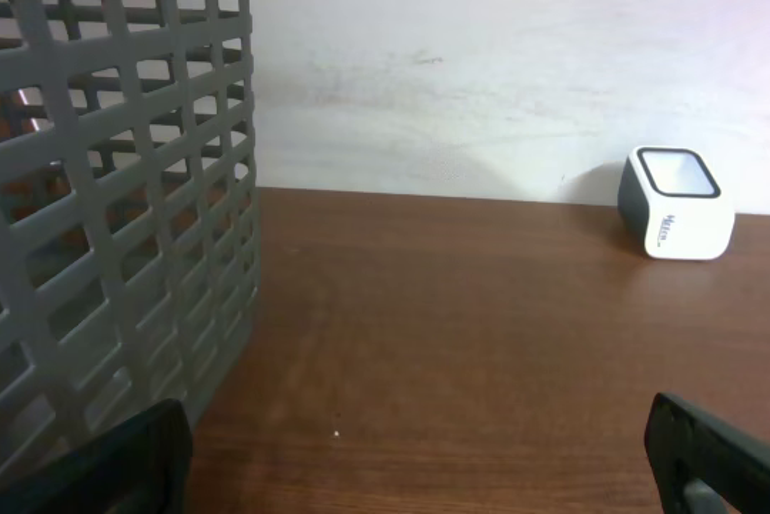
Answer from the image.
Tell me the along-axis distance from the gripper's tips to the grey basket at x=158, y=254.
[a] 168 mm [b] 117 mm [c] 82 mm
b
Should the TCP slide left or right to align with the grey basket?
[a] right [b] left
b
